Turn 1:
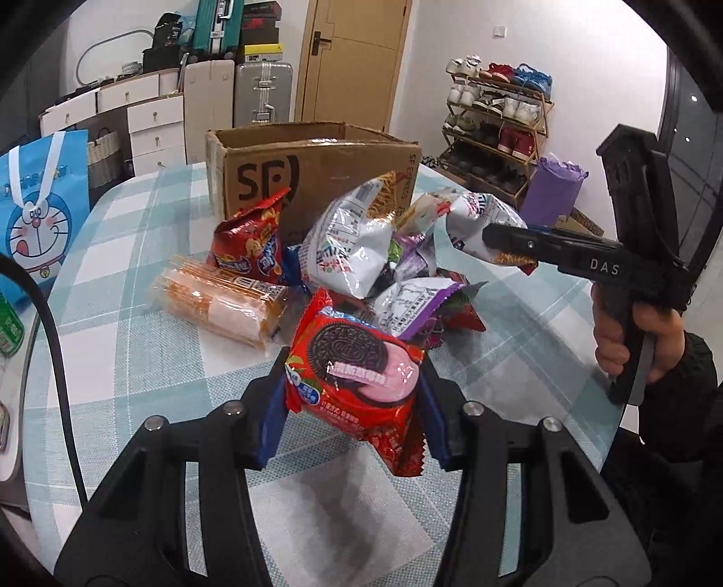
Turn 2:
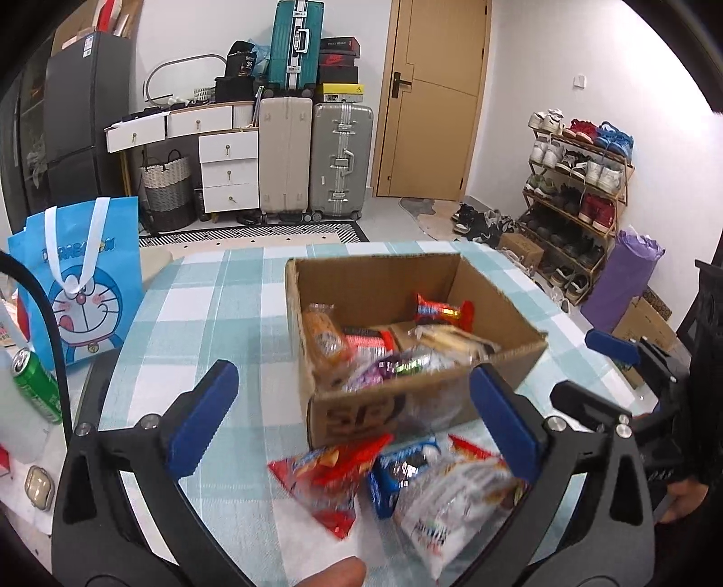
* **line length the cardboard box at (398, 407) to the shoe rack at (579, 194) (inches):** 84.7
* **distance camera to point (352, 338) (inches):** 12.8
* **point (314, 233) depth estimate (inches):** 76.5
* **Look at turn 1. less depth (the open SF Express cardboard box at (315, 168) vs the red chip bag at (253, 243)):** red chip bag
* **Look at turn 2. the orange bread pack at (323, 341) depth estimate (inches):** 10.6
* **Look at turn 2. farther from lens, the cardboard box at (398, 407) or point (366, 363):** point (366, 363)
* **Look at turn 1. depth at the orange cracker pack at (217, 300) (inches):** 8.1
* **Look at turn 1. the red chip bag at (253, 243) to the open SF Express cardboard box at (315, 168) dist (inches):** 4.6
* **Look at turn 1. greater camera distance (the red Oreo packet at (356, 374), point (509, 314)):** point (509, 314)
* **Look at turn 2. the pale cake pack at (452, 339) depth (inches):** 11.3
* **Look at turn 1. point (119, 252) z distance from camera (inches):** 11.5
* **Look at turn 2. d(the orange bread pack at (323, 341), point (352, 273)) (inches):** 4.5
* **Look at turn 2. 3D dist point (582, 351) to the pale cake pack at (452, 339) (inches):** 13.3
